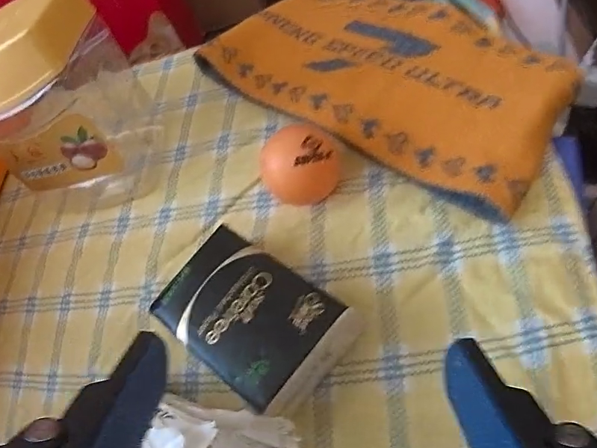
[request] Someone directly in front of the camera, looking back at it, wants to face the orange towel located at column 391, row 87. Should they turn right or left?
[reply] left
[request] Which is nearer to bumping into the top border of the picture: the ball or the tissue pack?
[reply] the ball
